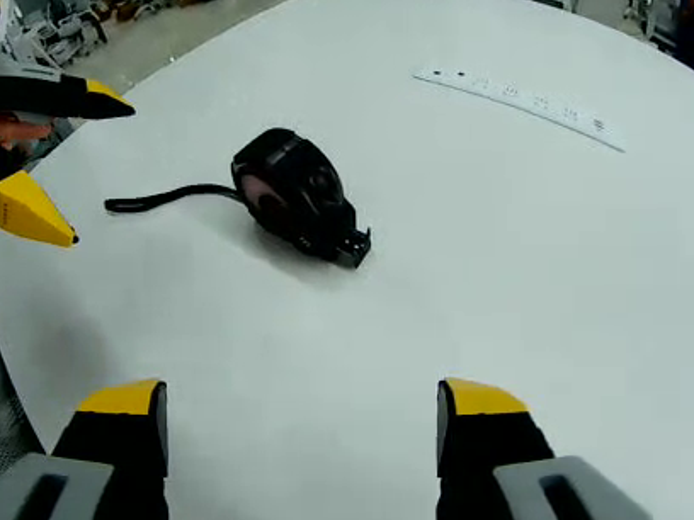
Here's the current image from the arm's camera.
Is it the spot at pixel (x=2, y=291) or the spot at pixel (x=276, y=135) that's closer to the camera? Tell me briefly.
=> Should be the spot at pixel (x=276, y=135).
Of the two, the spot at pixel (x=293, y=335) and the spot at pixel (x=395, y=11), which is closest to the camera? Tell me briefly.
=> It looks like the spot at pixel (x=293, y=335) is nearer.
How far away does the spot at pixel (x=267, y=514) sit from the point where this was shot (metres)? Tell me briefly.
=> I'd say 0.176m.
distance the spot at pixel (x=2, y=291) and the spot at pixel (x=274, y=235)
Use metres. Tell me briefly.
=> Estimated: 0.341m.
